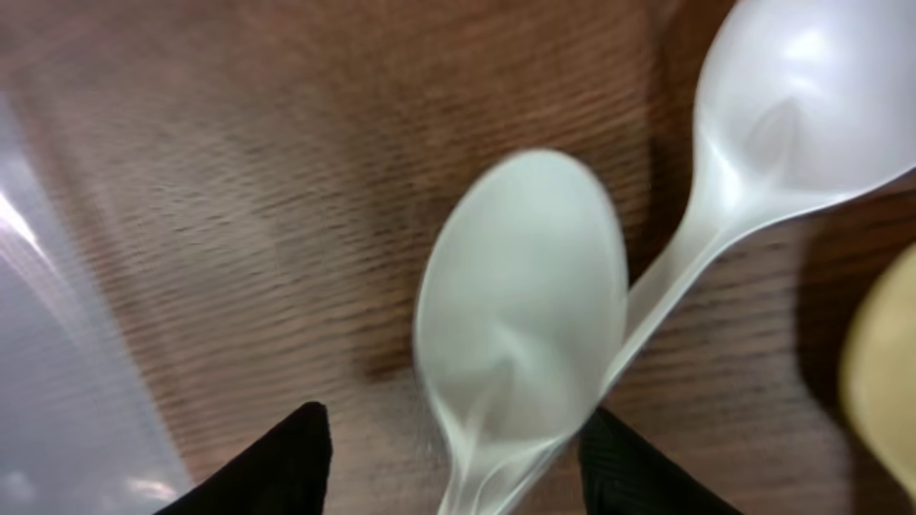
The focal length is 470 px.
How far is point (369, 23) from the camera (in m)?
0.084
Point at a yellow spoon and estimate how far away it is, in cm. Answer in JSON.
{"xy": [879, 355], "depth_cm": 7.4}
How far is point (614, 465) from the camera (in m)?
0.075
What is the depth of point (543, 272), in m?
0.089
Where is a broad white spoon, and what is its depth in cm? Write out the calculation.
Pixel: (523, 292)
Edges: (415, 332), (621, 332)
Size in the image = 621 - 415 = 206 px
Physical size ~ 4.1 cm
Depth = focal length * physical size / size in the image = 470 * 4.1 / 206 = 9.4 cm
